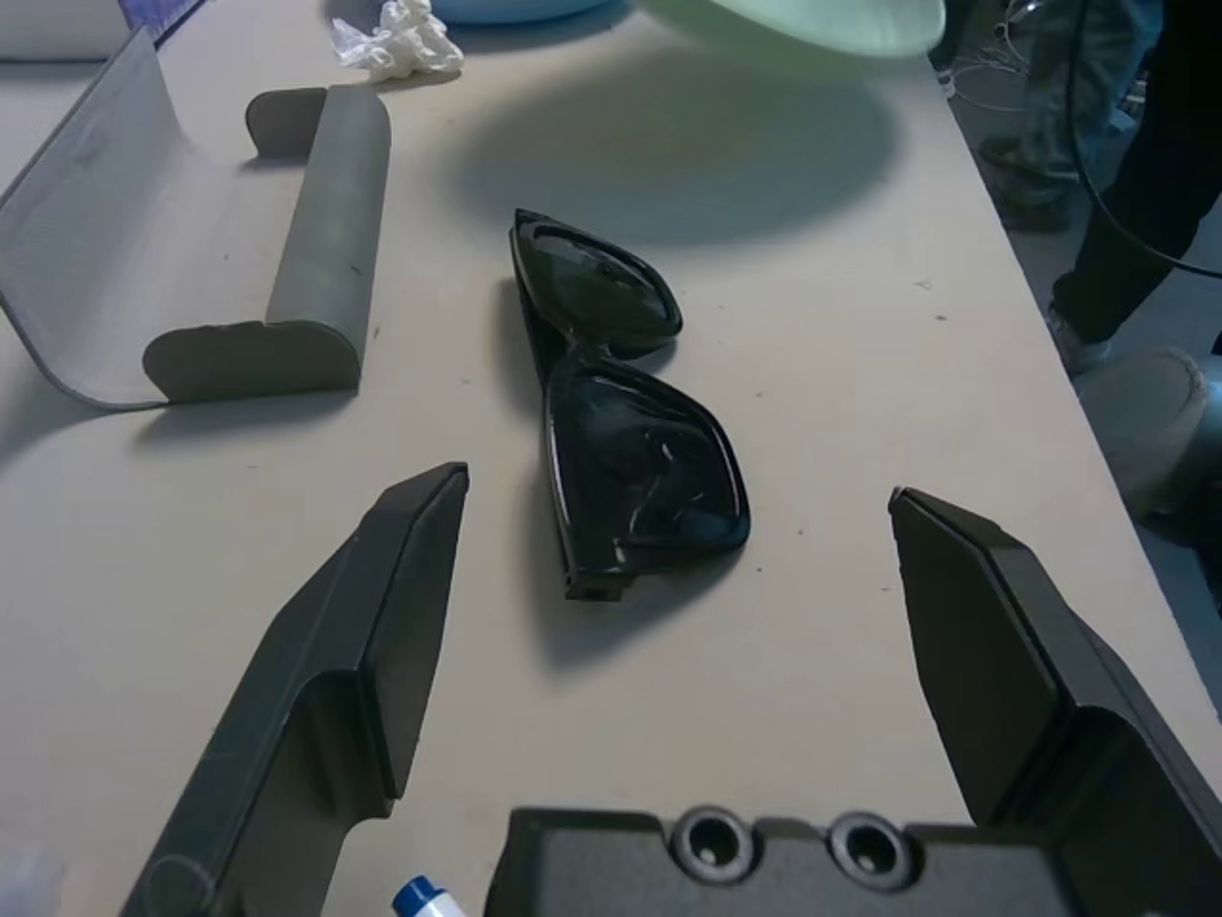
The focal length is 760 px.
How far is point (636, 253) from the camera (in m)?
0.303
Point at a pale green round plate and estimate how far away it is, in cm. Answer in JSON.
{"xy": [795, 37], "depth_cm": 29.4}
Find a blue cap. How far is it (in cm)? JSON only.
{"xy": [422, 889], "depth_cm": 14.8}
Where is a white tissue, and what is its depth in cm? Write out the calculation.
Location: (409, 42)
Endpoints: (335, 47), (445, 33)
Apparent size = sqrt((445 - 335)**2 + (47 - 33)**2) = 111 px
Actual size ~ 6.1 cm
Depth = focal length * actual size / apparent size = 760 * 6.1 / 111 = 41.8 cm
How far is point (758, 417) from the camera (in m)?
0.245
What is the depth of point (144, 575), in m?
0.209
